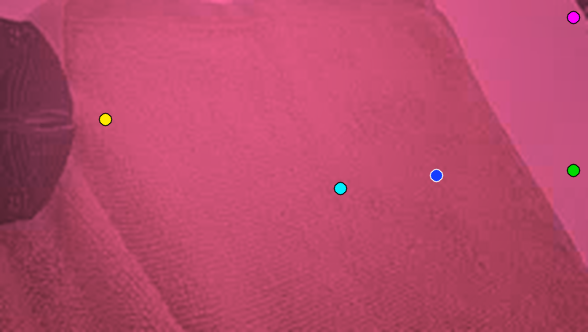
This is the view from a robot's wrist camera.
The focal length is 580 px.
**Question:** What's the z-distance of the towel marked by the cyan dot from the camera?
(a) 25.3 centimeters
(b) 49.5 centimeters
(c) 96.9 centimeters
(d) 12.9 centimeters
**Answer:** a

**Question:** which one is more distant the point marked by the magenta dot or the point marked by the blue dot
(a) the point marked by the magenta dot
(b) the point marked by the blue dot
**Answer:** a

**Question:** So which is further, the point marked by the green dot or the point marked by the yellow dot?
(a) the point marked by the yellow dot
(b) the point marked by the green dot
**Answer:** b

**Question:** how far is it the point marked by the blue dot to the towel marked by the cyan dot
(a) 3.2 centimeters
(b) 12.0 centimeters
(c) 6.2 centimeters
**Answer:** c

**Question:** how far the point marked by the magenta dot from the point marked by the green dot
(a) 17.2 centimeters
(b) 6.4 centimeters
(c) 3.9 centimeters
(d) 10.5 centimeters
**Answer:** a

